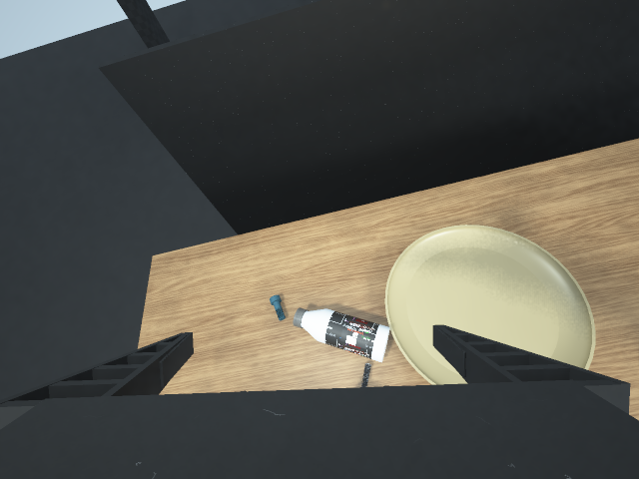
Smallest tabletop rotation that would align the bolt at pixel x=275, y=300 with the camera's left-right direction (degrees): 66 deg
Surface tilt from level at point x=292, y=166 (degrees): 90 deg
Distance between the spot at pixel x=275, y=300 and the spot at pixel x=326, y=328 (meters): 0.114 m
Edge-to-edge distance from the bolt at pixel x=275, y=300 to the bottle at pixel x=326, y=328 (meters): 0.025 m
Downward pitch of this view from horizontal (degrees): 58 deg
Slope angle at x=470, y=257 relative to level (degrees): 0 deg
